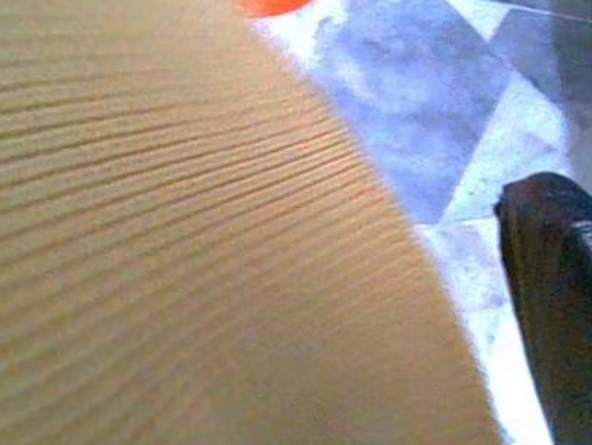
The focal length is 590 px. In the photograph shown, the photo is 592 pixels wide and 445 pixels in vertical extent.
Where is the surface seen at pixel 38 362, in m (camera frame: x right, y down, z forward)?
(-0.026, 0.014, 0.064)

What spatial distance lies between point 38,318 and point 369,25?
971 mm

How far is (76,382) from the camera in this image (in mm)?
65

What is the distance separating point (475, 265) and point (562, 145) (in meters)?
0.24

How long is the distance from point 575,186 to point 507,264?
24mm

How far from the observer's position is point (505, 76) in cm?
90.7

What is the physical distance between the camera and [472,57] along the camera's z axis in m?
0.93

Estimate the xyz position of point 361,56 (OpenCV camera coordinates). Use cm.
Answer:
(10.8, -27.0, 93.8)

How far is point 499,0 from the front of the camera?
0.97m

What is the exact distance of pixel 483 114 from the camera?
0.88 m

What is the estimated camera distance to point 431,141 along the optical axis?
0.87 metres

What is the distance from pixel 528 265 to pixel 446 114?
84.4 cm

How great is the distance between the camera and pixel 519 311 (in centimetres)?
9.5

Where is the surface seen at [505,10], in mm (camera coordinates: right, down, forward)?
(357, -360, 959)

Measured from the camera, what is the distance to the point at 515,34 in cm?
93.8

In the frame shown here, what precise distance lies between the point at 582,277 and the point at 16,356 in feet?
0.20

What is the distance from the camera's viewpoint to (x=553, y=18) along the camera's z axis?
947mm
